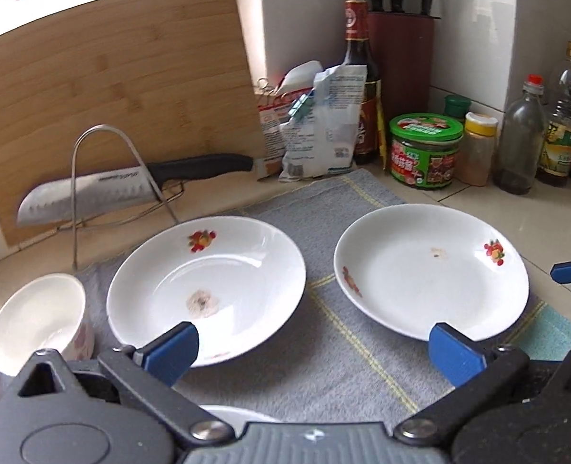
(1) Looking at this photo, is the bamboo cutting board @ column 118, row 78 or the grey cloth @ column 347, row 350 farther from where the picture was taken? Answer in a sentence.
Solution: It's the bamboo cutting board.
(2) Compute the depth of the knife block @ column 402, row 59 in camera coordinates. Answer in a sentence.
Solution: It's roughly 0.455 m from the lens.
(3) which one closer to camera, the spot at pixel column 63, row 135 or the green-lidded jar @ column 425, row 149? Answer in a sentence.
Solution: I'd say the spot at pixel column 63, row 135.
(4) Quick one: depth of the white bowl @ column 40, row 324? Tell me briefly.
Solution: Estimated at 0.269 m.
